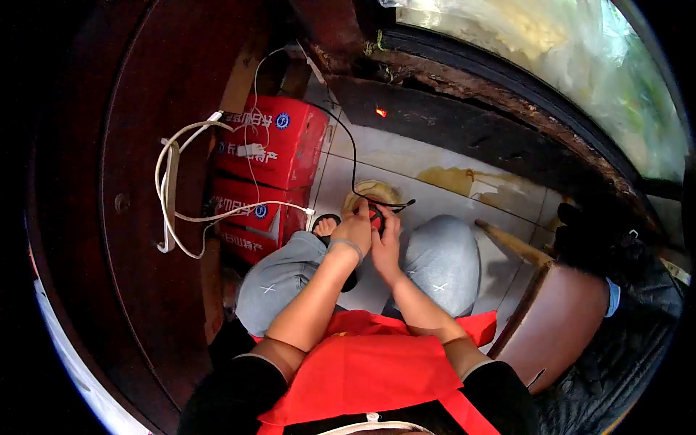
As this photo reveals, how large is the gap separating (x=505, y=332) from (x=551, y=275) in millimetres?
161

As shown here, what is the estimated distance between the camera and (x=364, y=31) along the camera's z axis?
22.2 cm

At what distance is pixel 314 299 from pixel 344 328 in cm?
10.8

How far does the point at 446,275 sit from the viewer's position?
0.423 metres

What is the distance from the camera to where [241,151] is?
0.491 m

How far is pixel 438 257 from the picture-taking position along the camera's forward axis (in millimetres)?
441

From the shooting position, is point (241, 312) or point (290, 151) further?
point (290, 151)

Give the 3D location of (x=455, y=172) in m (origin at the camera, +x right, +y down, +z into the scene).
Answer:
(0.305, -0.110, 0.669)

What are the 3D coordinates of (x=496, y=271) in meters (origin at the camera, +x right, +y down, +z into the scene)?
(0.508, 0.245, 0.703)

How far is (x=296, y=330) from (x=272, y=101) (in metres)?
0.538

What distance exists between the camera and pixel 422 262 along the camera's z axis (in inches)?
17.65

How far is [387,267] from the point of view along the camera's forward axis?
1.383 ft

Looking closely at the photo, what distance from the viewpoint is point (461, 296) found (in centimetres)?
41.2

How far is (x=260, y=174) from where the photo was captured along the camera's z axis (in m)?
0.536

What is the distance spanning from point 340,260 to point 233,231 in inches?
15.86

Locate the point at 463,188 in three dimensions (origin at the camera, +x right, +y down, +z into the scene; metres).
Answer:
(0.344, -0.061, 0.695)

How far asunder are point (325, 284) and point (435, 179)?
0.483 meters

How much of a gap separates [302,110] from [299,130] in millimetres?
51

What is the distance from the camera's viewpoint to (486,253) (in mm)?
687
